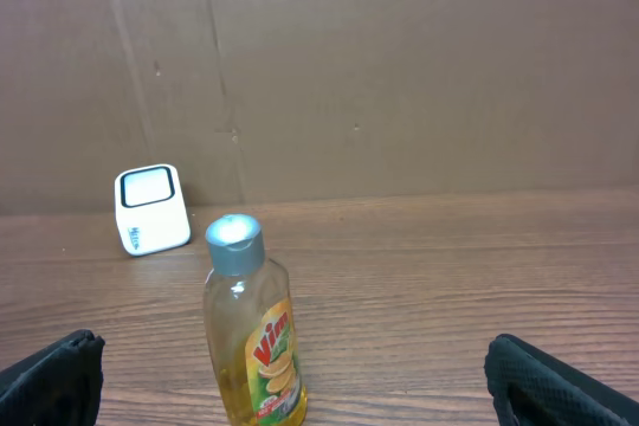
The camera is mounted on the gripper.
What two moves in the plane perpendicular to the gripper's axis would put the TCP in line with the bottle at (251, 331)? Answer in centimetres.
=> You'd move 3.1 centimetres left and 8.3 centimetres down.
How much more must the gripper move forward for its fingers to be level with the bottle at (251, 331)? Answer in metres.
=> 0.099 metres.
